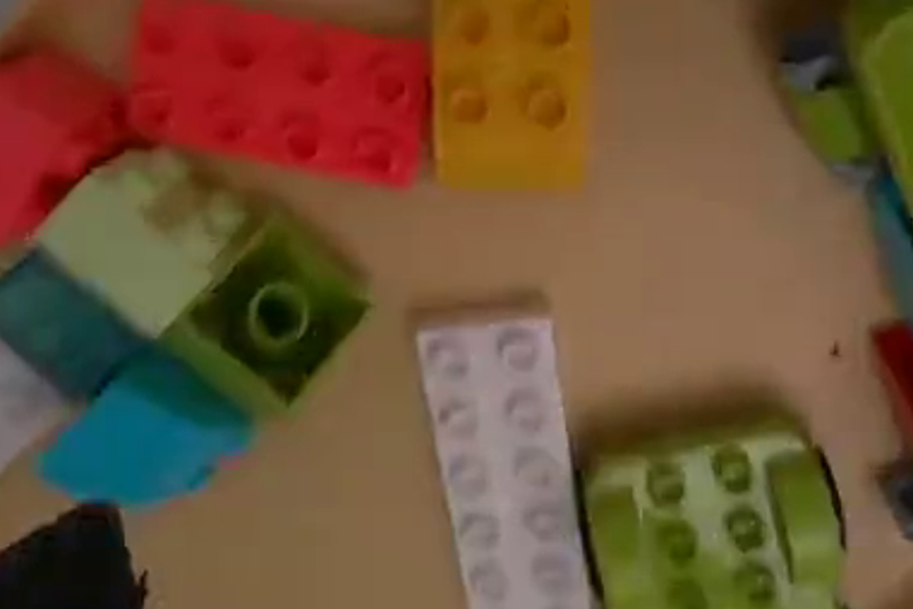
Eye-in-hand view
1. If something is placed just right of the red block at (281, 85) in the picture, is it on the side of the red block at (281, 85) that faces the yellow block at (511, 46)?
yes
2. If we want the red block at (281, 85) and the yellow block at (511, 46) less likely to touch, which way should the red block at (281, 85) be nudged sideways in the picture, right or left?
left
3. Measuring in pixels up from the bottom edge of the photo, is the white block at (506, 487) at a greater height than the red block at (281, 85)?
no
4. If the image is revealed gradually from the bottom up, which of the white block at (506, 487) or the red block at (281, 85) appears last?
the red block
